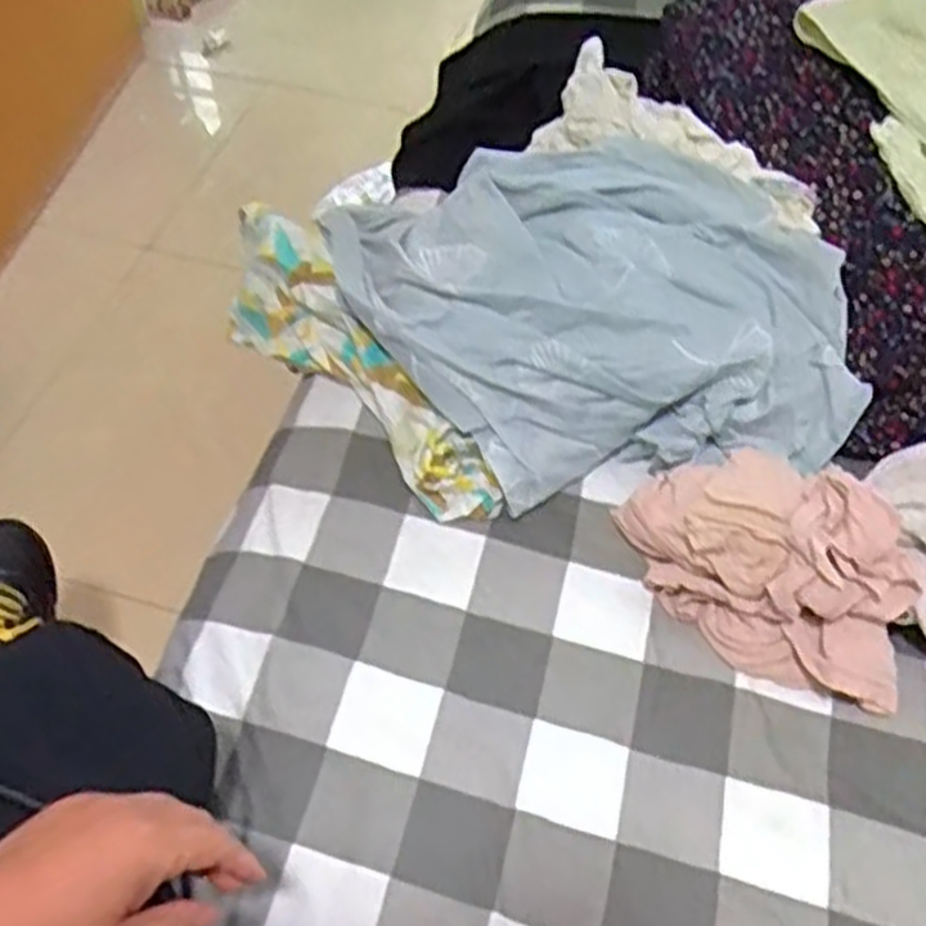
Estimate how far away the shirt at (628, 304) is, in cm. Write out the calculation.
Opposite edges: (344, 300), (847, 300)
Physical size ≈ 38.5 cm
Size in pixels = 847 - 344 = 503 px
Focal length ≈ 940 px
Distance = focal length × physical size / size in pixels = 940 × 38.5 / 503 = 71.9 cm
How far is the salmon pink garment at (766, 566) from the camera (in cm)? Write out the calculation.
Opposite edges: (644, 581), (918, 581)
Physical size ≈ 18.0 cm
Size in pixels = 918 - 644 = 274 px
Distance = focal length × physical size / size in pixels = 940 × 18.0 / 274 = 61.8 cm
